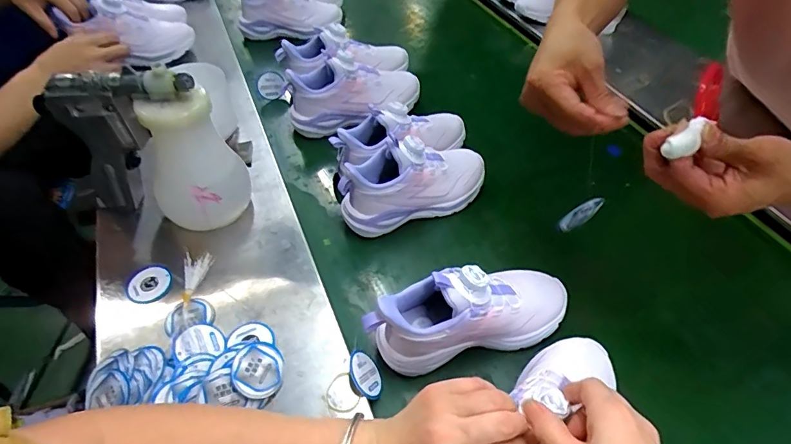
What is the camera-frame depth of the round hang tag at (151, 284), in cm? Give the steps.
Edge pixels: (126, 284), (171, 284)
Real span across the view ≈ 5.1 cm
Apparent span = 171 - 126 = 45 px
Focal length ≈ 450 px
Distance = focal length · real span / apparent span = 450 · 5.1 / 45 = 51.0 cm
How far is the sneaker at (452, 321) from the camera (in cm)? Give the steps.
Edge pixels: (374, 337), (565, 288)
Real span across the view ≈ 20.1 cm
Apparent span = √((565 - 374)² + (337 - 288)²) = 197 px
Distance = focal length · real span / apparent span = 450 · 20.1 / 197 = 45.9 cm
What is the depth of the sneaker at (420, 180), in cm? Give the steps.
Edge pixels: (340, 205), (484, 162)
Real span across the view ≈ 19.3 cm
Apparent span = √((484 - 340)² + (205 - 162)²) = 150 px
Distance = focal length · real span / apparent span = 450 · 19.3 / 150 = 57.9 cm
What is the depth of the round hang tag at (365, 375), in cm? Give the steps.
Edge pixels: (354, 350), (375, 400)
Real span across the view ≈ 5.5 cm
Apparent span = √((375 - 354)² + (400 - 350)²) = 54 px
Distance = focal length · real span / apparent span = 450 · 5.5 / 54 = 45.8 cm
